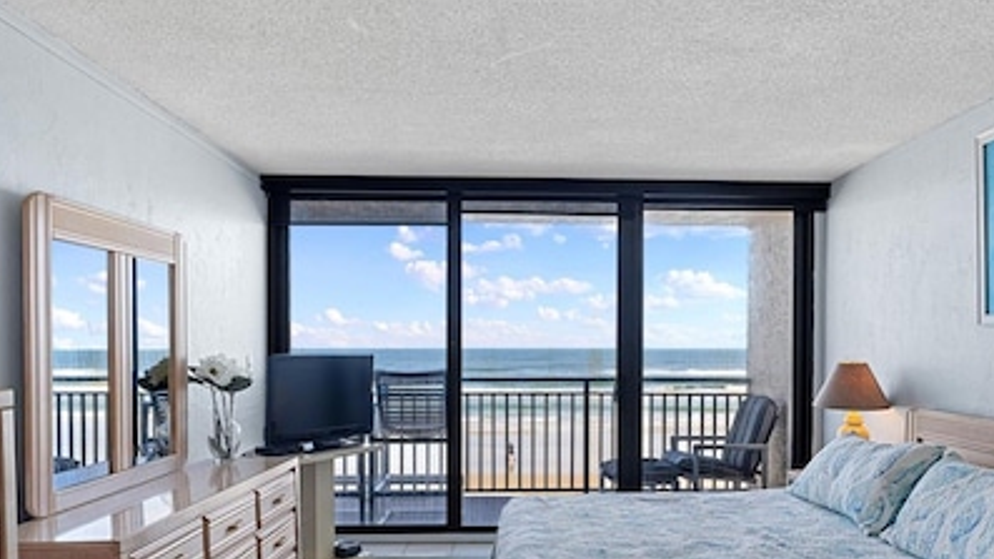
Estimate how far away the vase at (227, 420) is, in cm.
382.8
